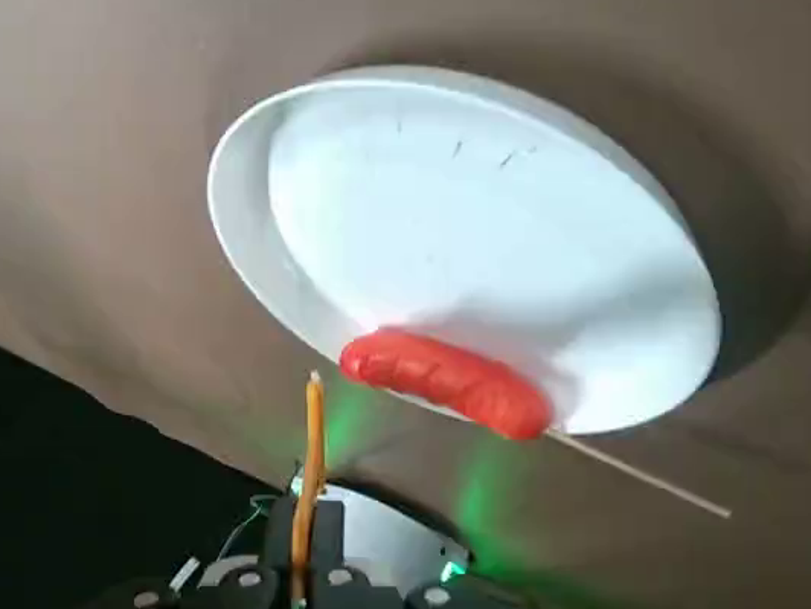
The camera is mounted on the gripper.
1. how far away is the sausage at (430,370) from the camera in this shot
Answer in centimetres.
25.7cm.
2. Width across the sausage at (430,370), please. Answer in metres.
0.026m.
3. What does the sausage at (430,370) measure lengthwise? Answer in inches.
3.7in.
